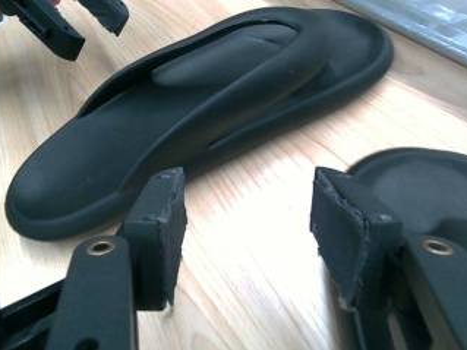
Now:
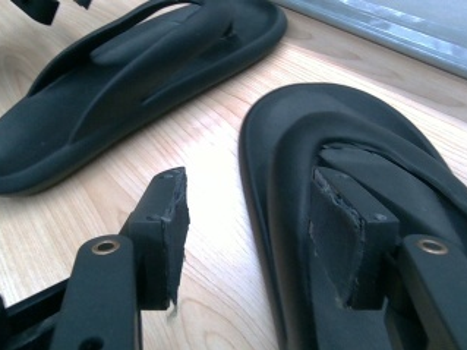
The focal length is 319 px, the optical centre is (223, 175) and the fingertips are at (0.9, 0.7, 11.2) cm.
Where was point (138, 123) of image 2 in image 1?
[202, 168]
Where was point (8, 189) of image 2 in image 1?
[47, 235]
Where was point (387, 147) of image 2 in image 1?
out of view
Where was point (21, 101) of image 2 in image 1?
[69, 122]
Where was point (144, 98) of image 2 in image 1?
[213, 141]
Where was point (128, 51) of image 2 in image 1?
[196, 72]
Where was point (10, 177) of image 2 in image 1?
[51, 222]
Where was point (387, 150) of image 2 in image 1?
out of view
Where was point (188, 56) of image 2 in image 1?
[276, 95]
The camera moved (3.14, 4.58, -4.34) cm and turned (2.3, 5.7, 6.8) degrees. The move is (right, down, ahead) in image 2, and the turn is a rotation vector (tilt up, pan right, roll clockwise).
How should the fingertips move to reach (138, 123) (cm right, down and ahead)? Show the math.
Match in image 1: (202, 168)
Lens distortion: small
Without the rotation = (202, 168) rotated by (-2.3, -5.7, -6.8) degrees = (170, 185)
Parallax in y = 185 − 123 = 62 px
Pixels from centre = 185 − 175 = 10 px
Depth = (focal length × move down − pixels from centre × move ahead) ÷ parallax = (319 × 4.58 − 10 × (-4.34)) ÷ 62 = (1461.02 − (-43.4)) ÷ 62 = 1504.42 ÷ 62 = 24.3 cm
Right of the camera = (x − centre x) × depth ÷ focal length = (138 − 223) × 24.3 ÷ 319 = -6.5 cm
Down from the camera = (y − centre y) × depth ÷ focal length = (123 − 175) × 24.3 ÷ 319 = -4.0 cm
From the fingertips = (right, down, depth) − fingertips = (-6.5, -4.0, 24.3) − (0.9, 0.7, 11.2) = (-7.4, -4.7, 13.1) cm
Would closing now pinch that exact spot? no
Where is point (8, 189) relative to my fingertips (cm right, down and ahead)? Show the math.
Match in image 1: (47, 235)
Lens distortion: small
Without the rotation = (47, 235) rotated by (-2.3, -5.7, -6.8) degrees = (11, 277)
Parallax in y = 277 − 189 = 88 px
Pixels from centre = 277 − 175 = 102 px
Depth = (focal length × move down − pixels from centre × move ahead) ÷ parallax = (319 × 4.58 − 102 × (-4.34)) ÷ 88 = (1461.02 − (-442.68)) ÷ 88 = 1903.7 ÷ 88 = 21.6 cm
Right of the camera ≈ -14.7 cm
Down from the camera ≈ 1.0 cm
From the fingertips = (right, down, depth) − fingertips = (-14.7, 1.0, 21.6) − (0.9, 0.7, 11.2) = (-15.6, 0.3, 10.4) cm
Would closing now pinch that exact spot? no
